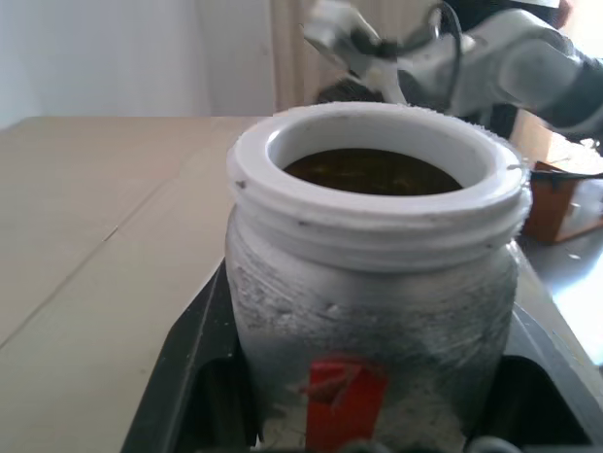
Looking at this photo, is the jar located at (376, 285) farther from the camera than the spot at pixel (145, 206)? True or false? False.
distance from camera to the spot at pixel (405, 121)? 65 mm.
distance camera the spot at pixel (73, 61) 834 mm.
Which object has the greater depth, the spot at pixel (182, 201) or the spot at pixel (58, 276)? The spot at pixel (182, 201).
